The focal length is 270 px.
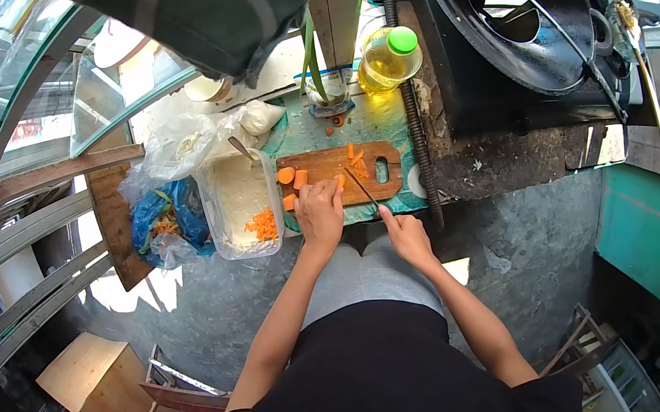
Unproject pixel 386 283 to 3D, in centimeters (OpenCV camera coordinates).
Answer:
(9.9, 13.6, 45.7)

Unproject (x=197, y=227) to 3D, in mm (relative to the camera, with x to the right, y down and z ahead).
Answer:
(-269, 42, 502)

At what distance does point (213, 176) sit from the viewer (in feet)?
1.646

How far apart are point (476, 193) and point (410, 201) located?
14.7cm

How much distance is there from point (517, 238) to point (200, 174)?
1.632 meters

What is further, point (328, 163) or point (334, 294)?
point (328, 163)

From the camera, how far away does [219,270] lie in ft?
4.804

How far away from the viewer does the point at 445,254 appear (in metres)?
1.378

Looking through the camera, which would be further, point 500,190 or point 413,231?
point 500,190

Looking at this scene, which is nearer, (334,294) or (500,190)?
(334,294)

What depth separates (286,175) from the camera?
0.488 m

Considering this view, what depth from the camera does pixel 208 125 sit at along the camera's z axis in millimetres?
381

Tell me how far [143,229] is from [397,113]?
1.900 feet

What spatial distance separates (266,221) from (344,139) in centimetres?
22.5

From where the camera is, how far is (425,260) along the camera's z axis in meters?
0.414

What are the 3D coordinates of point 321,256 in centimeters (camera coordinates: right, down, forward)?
(-1.4, 7.7, 40.9)

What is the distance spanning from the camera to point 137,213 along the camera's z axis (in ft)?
1.533

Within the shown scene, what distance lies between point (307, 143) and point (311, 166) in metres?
0.045

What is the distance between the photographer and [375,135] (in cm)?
50.3

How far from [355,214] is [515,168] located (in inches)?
14.78

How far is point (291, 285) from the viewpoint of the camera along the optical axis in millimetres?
399
